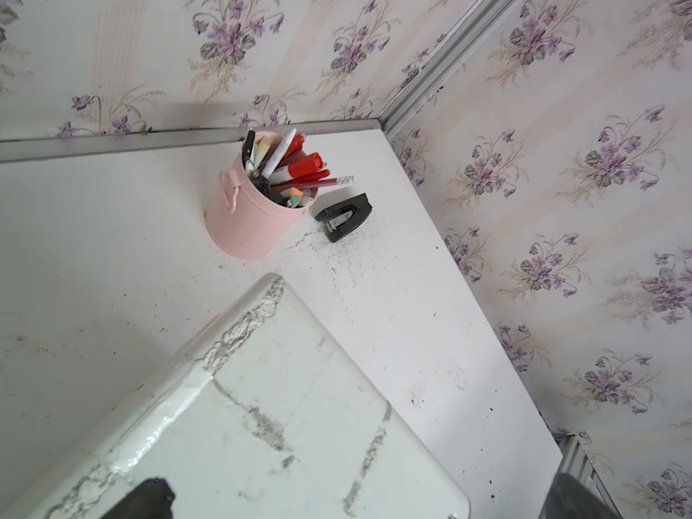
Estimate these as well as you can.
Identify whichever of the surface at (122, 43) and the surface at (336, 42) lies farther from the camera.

The surface at (336, 42).

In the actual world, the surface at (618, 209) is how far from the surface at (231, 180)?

About 62 cm.

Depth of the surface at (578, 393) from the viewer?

About 75 cm.

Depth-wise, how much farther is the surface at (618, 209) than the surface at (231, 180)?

About 23 cm.

